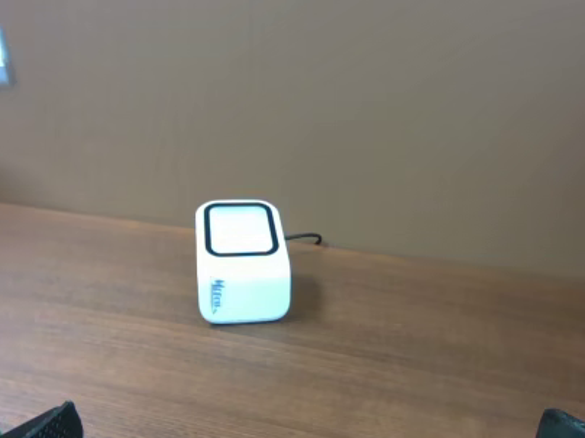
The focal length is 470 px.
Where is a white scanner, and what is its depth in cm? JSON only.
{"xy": [243, 262], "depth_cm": 44.7}
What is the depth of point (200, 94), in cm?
59.7
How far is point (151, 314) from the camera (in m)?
0.466
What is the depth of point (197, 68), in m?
0.584
